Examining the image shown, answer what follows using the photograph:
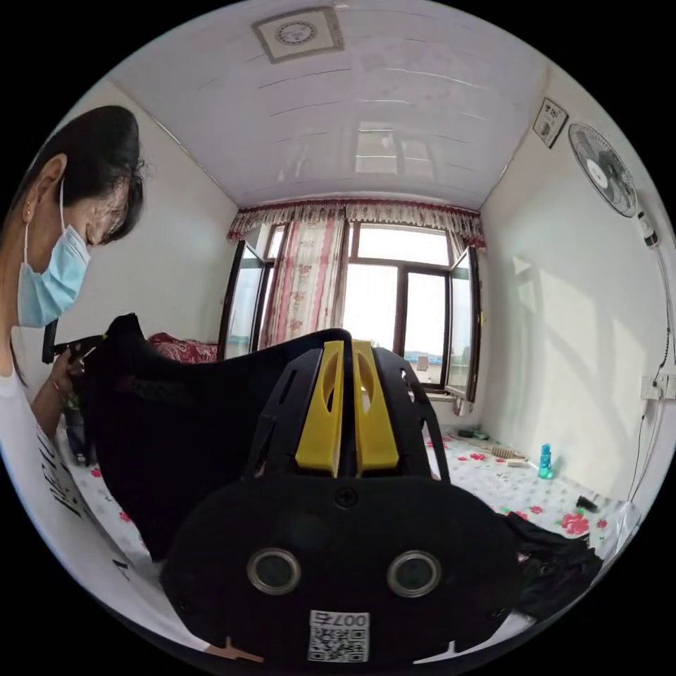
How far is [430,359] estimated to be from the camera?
218.4 cm

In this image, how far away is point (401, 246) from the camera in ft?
7.360

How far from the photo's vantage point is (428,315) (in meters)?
2.184

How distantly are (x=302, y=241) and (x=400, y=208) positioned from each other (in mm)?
1365

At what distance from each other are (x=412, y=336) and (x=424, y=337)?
138 mm

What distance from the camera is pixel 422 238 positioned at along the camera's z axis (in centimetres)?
219.2

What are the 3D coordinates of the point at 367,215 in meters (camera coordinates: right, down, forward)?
(0.354, -1.670, 2.229)

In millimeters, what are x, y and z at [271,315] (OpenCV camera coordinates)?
(-888, -383, 2461)

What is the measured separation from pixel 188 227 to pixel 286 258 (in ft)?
4.560

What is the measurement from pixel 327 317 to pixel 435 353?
1343mm

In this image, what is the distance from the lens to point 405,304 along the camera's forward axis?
2205 millimetres

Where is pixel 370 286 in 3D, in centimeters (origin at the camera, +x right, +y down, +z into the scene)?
(36.8, -69.6, 228.3)

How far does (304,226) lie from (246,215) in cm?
108.3

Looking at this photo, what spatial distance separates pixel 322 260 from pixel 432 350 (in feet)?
5.656

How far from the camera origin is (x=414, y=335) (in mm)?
2206

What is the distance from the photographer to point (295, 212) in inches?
94.57

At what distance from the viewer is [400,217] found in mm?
2147

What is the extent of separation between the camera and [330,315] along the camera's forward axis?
2.281 metres
